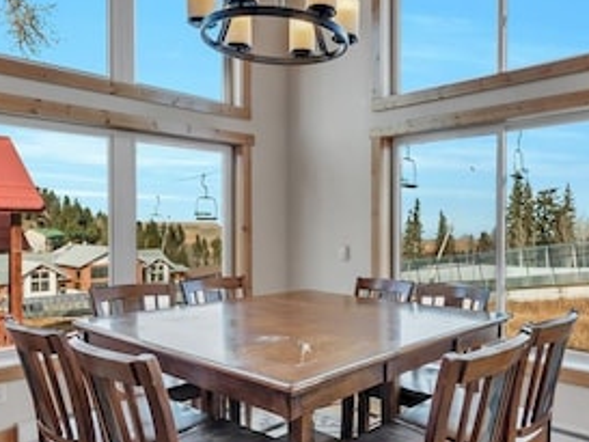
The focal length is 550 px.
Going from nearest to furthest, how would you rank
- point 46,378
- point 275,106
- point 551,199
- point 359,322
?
point 46,378 < point 359,322 < point 551,199 < point 275,106

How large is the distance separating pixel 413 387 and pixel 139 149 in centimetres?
273

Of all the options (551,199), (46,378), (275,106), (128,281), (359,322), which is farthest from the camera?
(275,106)

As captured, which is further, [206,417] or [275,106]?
[275,106]

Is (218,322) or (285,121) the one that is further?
(285,121)

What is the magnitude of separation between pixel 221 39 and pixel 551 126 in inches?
81.1

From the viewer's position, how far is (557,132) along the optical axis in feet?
10.6

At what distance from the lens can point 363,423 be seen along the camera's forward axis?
8.17ft

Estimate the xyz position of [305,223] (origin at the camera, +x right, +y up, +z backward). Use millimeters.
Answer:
(141, -15, -4875)

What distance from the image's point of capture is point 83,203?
400 centimetres

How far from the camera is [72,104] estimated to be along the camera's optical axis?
3843 mm

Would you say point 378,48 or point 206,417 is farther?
point 378,48

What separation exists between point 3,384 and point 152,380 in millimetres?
2539

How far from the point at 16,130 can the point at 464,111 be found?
114 inches

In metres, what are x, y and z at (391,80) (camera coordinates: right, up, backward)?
(0.80, 1.11, -4.24)

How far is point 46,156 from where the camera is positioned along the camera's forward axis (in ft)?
12.6

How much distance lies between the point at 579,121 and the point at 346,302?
1.78 m

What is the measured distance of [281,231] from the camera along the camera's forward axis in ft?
16.4

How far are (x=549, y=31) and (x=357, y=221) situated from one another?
1.98 meters

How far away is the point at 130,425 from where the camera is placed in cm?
164

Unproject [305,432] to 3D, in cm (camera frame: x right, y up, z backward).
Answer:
(5, -70, -186)

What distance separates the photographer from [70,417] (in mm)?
2019

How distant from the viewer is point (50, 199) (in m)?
3.85
